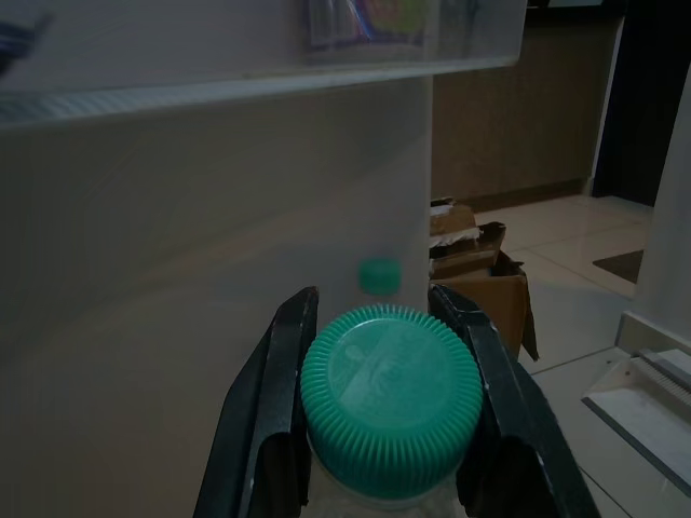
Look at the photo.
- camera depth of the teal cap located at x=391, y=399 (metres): 0.066
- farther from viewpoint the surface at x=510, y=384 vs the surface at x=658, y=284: surface at x=658, y=284
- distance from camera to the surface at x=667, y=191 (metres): 0.869
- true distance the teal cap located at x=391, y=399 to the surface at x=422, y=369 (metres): 0.008
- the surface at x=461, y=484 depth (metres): 0.072
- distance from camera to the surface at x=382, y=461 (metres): 0.061
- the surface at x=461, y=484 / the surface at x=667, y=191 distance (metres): 1.041
